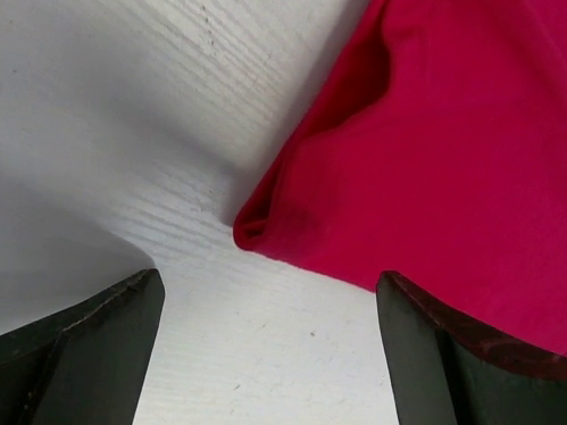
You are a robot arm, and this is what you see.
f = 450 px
Along the viewing direction, how far away is the spot at pixel <369, 23>? Round it. Reply in plain English.
From the lens, the spot at pixel <369, 23> is about 6 inches away.

Compare the spot at pixel <60, 334> with the spot at pixel <258, 111>: which one is closer to the camera? Reply in plain English.
Looking at the spot at pixel <60, 334> and the spot at pixel <258, 111>, what sits nearer the lens is the spot at pixel <60, 334>.

Let me know the depth of the spot at pixel <259, 374>. Round it. Reply in plain English.
The range from the camera to the spot at pixel <259, 374> is 8 inches.

Is the separation between the spot at pixel <181, 366> and the camera under 6 inches? Return a boolean.
False

Estimate the distance from the camera to the spot at pixel <49, 325>. Round it. Reply in plain English.
The spot at pixel <49, 325> has a depth from the camera of 4 inches.

Estimate the distance from the camera to the spot at pixel <463, 396>. Round it. Reply in plain English.
Looking through the camera, the spot at pixel <463, 396> is about 3 inches away.

What's the as-the-crow-flies distance from the spot at pixel <463, 396> to the spot at pixel <259, 374>? Round it. Reply in plain English.
Going straight from the spot at pixel <463, 396> to the spot at pixel <259, 374> covers 6 inches.

